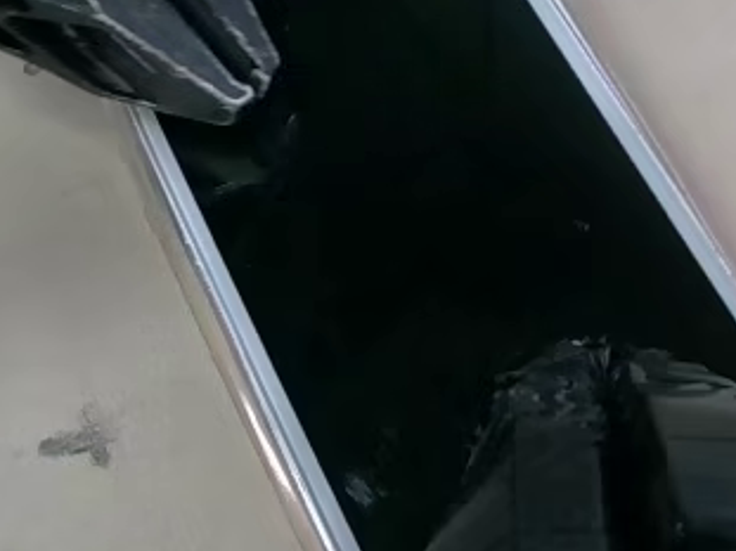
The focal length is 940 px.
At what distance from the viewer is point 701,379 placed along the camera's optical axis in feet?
0.263

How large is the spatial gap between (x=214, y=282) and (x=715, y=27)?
77 millimetres

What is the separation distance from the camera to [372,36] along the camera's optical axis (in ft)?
0.413

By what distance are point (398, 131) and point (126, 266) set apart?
38 mm

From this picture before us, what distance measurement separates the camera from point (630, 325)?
0.370ft

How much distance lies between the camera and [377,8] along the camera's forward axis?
0.128 meters

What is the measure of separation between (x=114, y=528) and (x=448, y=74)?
0.229 feet

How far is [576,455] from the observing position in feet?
0.223

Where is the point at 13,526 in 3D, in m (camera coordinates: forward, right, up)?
(0.112, -0.040, -0.029)

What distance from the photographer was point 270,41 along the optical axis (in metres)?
0.124

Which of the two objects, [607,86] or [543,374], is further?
[607,86]

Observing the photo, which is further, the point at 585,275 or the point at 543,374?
the point at 585,275

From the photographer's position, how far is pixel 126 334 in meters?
0.117

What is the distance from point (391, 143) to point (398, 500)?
0.045m

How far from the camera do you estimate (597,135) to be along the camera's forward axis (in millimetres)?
122

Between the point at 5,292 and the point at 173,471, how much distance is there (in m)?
0.031

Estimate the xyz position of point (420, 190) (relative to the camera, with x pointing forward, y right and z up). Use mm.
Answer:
(118, 7, 11)

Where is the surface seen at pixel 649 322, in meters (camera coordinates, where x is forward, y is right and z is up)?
(0.113, 0.035, -0.006)

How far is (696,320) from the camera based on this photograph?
0.113 metres

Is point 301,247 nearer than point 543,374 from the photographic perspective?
No

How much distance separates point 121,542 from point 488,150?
6.5cm
